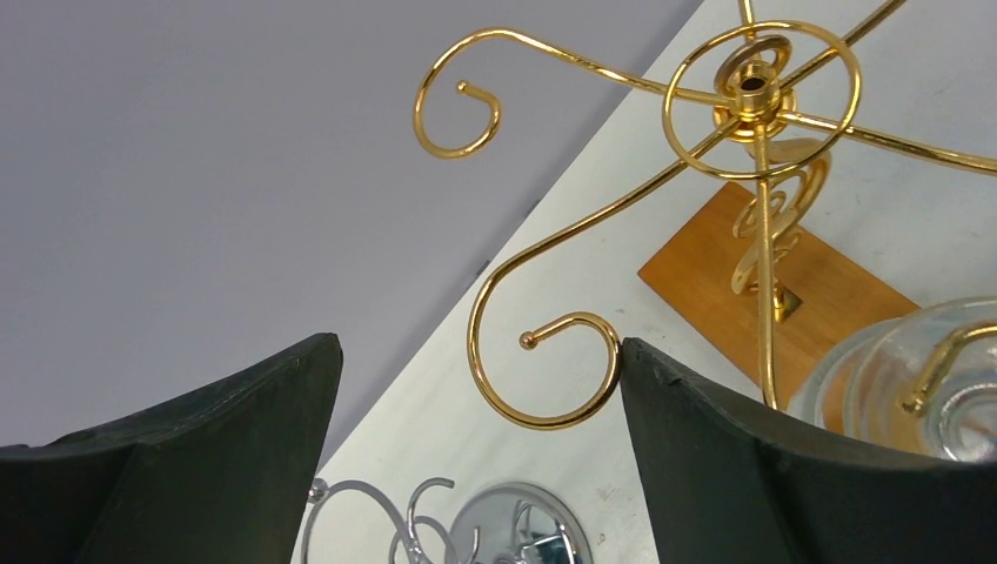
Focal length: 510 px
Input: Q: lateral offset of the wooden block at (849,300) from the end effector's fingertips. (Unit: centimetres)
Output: right: 27.6cm
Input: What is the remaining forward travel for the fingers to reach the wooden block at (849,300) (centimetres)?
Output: approximately 16.0cm
